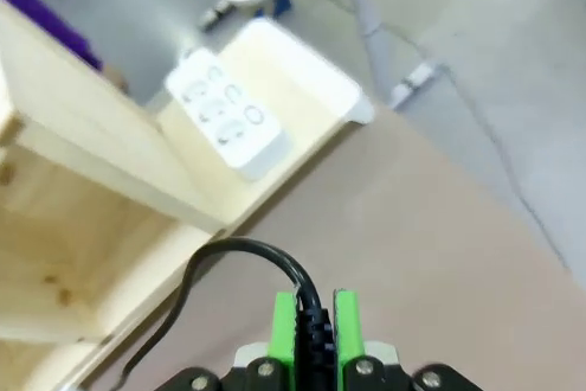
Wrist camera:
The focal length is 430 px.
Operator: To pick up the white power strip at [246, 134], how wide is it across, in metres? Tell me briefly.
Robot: In reality, the white power strip at [246, 134] is 0.065 m wide.
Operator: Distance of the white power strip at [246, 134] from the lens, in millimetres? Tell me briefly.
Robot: Measured from the camera, the white power strip at [246, 134] is 439 mm away.
